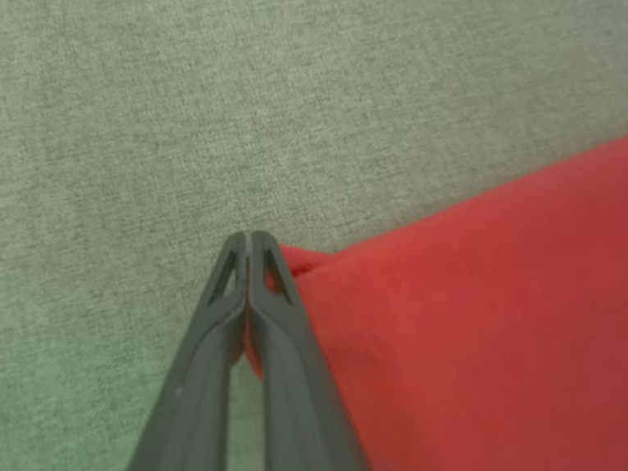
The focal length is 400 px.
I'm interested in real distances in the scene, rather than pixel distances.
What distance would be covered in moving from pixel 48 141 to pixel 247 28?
0.222 feet

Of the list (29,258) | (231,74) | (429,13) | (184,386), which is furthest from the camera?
(429,13)

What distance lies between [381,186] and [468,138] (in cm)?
3.3

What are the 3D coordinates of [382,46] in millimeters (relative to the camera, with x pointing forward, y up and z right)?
(128, 59, 21)

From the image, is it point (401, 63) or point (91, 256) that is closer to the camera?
point (91, 256)

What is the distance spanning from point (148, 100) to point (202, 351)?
0.075 metres

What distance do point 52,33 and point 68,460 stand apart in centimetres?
11.7

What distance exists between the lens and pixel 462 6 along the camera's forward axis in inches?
5.48

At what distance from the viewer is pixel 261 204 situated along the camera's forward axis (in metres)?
0.108

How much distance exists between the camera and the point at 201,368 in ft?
0.223

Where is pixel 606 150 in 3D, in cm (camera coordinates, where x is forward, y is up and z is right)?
(13.5, 2.6, 8.8)

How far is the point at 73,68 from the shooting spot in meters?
0.103

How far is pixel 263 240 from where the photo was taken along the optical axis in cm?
9.6

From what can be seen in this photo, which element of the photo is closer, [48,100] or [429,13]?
[48,100]

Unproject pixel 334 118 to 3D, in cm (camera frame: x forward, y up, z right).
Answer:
(11.9, 3.4, 0.6)

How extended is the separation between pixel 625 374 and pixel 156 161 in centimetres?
13.7

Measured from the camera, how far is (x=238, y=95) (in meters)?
0.113

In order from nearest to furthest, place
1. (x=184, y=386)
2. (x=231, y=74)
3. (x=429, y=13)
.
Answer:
(x=184, y=386) < (x=231, y=74) < (x=429, y=13)

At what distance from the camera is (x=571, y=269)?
0.120 metres

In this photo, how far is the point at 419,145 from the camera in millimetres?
123

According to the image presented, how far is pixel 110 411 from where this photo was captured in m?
0.090

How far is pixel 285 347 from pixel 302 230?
43 millimetres

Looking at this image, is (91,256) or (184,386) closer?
(184,386)
